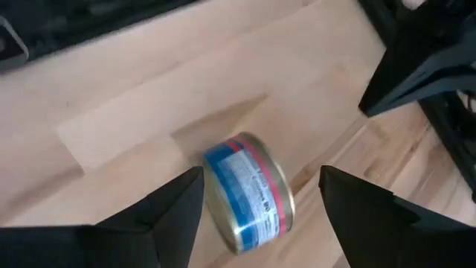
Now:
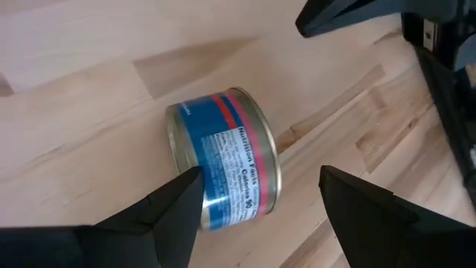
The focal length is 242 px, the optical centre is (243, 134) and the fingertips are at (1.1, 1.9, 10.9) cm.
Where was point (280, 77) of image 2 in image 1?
[289, 126]
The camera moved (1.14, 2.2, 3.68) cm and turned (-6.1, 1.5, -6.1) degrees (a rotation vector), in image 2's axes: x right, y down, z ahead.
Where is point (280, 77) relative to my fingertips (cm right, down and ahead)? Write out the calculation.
Match in image 1: (289, 126)
Lens distortion: small
Without the rotation = (289, 126) rotated by (6.1, -1.5, 6.1) degrees = (285, 105)
Disparity in y = 105 - 77 = 28 px
Pixels from centre = 105 - 134 = -29 px
Depth = (focal length · move down - pixels from centre · move ahead) / disparity = (242 · 2.2 - (-29) · 3.68) / 28 = (532.4 - (-106.72)) / 28 = 639.12 / 28 = 22.8 cm
Right of the camera = (x - centre x) · depth / focal length = (280 - 243) · 22.8 / 242 = 3.5 cm
Down from the camera = (y - centre y) · depth / focal length = (77 - 134) · 22.8 / 242 = -5.4 cm
Offset = (right, down, depth) - fingertips = (3.5, -5.4, 22.8) - (1.1, 1.9, 10.9) = (2.4, -7.3, 11.9) cm
Between the fingers? no
